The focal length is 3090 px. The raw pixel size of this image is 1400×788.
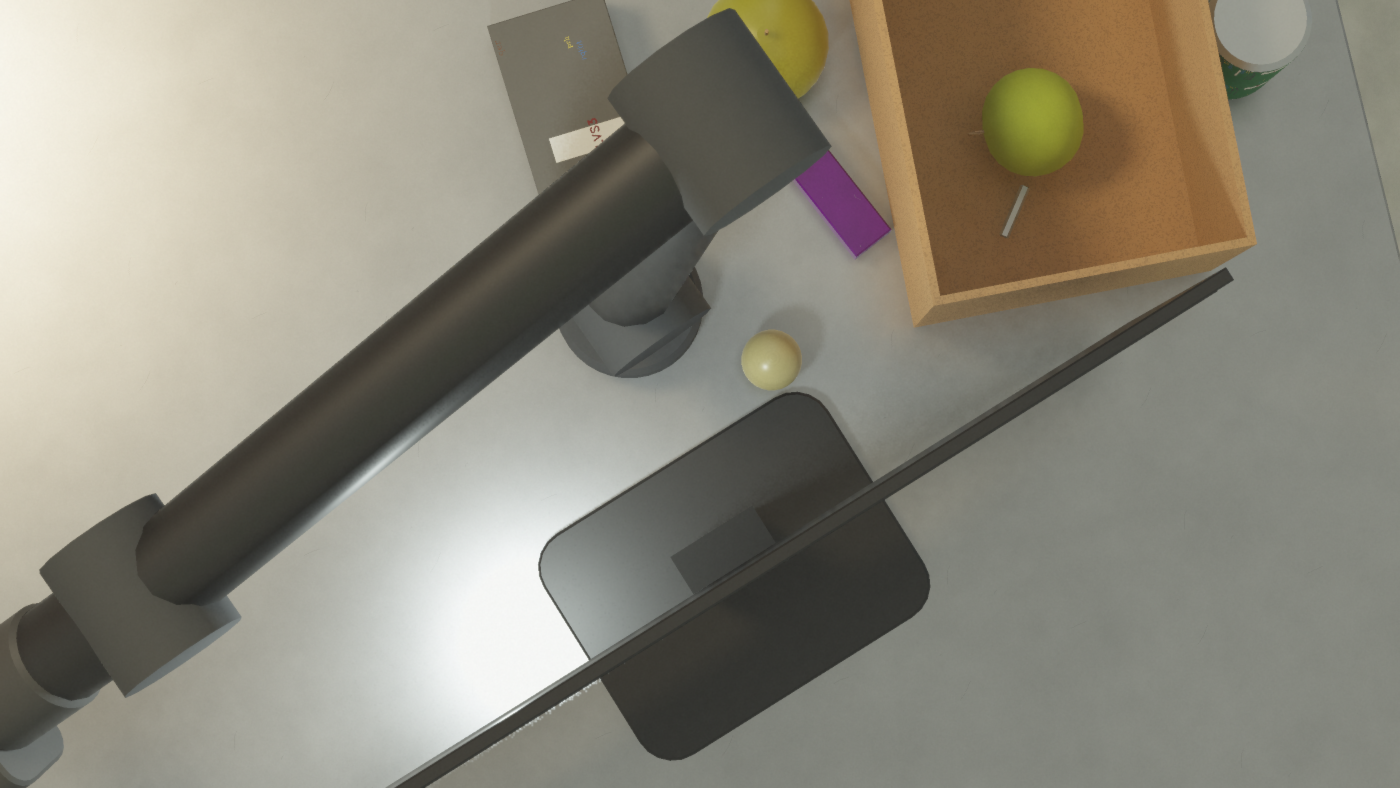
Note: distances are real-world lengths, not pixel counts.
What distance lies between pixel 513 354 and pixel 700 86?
175mm

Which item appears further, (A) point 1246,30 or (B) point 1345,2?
(B) point 1345,2

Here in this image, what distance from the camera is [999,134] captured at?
198.5 centimetres

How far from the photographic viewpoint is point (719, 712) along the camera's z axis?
2.013 meters

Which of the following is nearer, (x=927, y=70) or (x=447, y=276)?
(x=447, y=276)

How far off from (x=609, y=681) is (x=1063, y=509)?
31.9 cm

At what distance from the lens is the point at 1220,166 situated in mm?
1911

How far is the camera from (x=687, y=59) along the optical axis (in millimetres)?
1436

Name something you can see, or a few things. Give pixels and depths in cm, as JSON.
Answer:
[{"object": "can", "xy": [1257, 39], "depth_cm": 192.6}]

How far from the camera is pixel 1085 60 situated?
204.5 cm

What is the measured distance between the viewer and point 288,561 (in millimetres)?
2029

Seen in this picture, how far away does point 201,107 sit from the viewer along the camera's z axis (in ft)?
6.711

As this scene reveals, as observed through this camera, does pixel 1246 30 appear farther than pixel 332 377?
Yes

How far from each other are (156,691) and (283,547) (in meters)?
0.467

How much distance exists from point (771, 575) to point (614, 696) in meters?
0.129

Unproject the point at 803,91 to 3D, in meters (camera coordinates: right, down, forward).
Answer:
(0.067, -0.196, 2.000)

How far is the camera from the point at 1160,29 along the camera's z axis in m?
2.025

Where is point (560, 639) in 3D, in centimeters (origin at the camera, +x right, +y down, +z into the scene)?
(-9.2, 16.1, 202.6)
